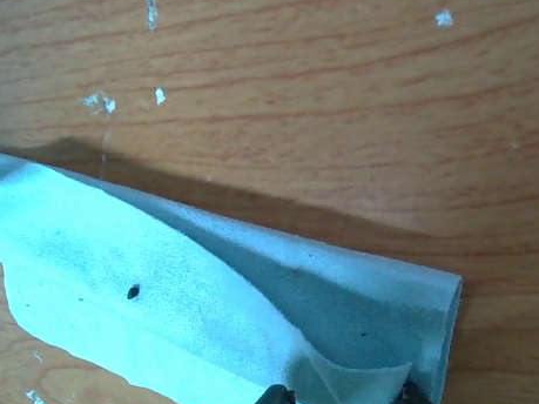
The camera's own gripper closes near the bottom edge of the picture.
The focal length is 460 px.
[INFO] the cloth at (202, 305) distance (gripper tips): 37 mm.
